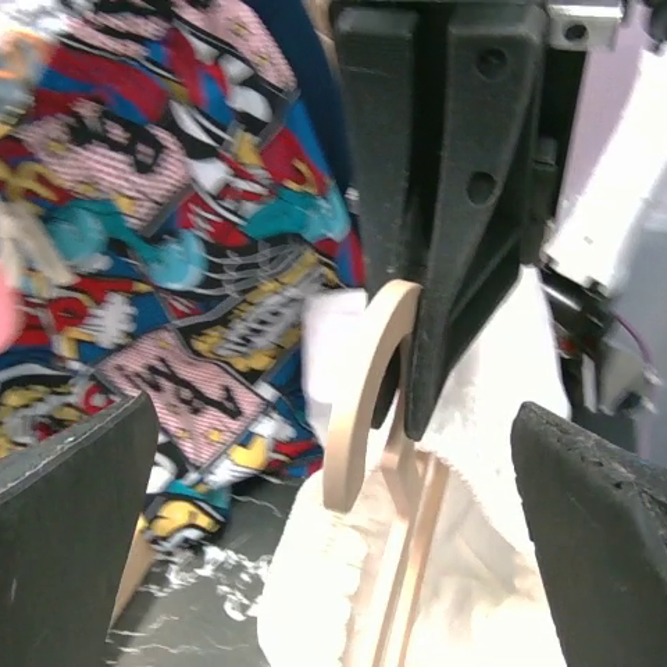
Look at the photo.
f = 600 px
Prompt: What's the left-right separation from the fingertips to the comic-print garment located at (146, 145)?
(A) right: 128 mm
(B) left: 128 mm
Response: B

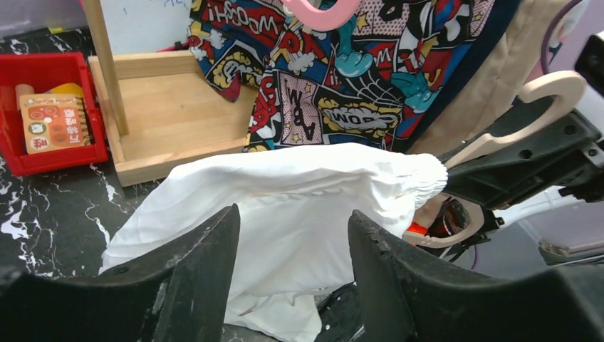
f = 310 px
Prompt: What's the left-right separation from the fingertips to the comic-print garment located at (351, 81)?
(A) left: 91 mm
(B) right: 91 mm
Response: B

